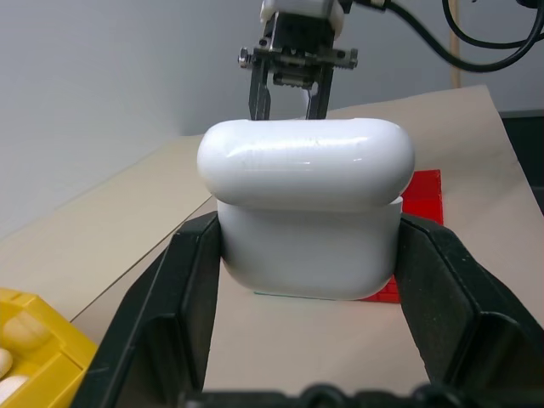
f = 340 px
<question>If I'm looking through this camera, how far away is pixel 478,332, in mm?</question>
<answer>About 61 millimeters from the camera.</answer>
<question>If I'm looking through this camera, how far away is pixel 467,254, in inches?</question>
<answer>3 inches from the camera.</answer>
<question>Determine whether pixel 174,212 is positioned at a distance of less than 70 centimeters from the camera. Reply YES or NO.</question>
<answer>YES</answer>
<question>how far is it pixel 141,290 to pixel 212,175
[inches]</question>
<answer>It's about 1 inch.</answer>
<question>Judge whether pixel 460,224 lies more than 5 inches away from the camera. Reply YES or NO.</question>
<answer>YES</answer>
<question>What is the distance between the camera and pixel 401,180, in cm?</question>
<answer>7 centimeters.</answer>
